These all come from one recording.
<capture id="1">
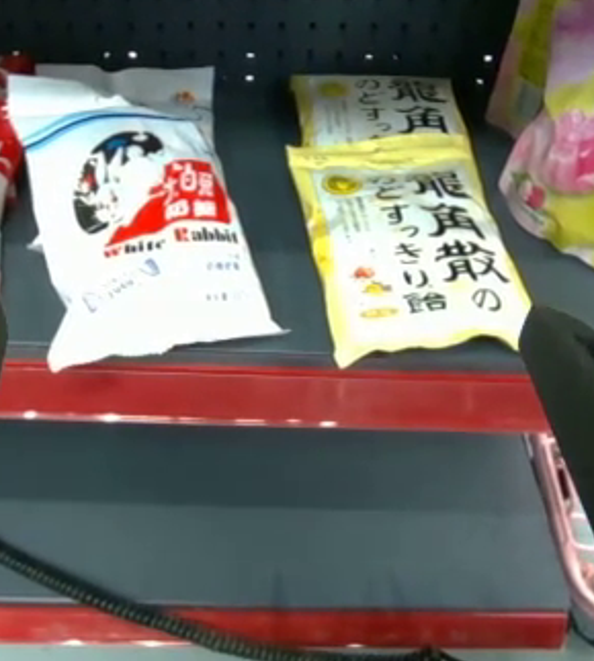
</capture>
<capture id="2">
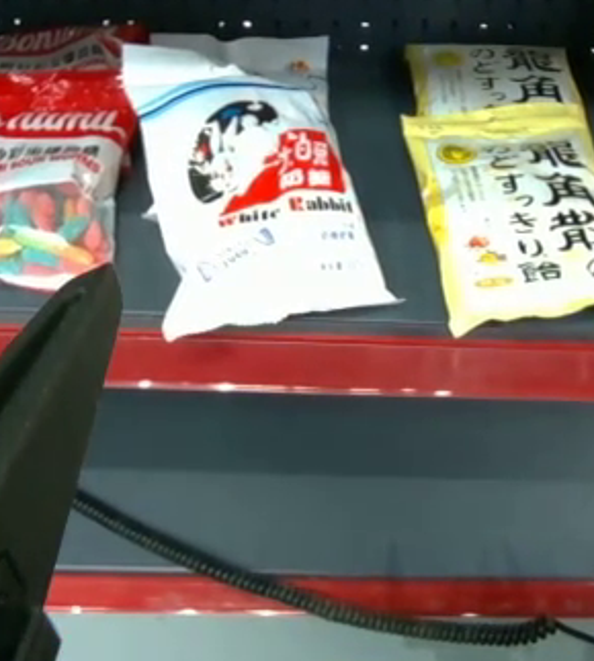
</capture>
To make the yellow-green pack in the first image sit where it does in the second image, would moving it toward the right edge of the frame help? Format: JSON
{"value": "yes"}
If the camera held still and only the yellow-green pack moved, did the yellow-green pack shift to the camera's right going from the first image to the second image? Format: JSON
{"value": "yes"}
